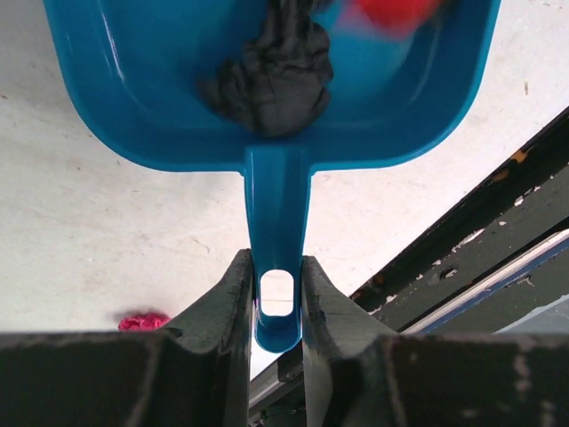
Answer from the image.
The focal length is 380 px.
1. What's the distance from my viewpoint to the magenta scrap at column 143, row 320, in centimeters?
Approximately 27.3 centimeters.
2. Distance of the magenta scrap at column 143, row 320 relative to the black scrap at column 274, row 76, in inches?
Looks like 8.7 inches.
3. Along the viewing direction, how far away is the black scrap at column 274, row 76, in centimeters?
Approximately 11.5 centimeters.
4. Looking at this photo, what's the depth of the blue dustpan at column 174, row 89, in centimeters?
I'd say 12.4 centimeters.
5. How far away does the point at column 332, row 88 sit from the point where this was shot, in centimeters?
Depth: 12.7 centimeters.
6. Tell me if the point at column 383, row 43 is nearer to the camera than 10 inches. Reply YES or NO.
YES
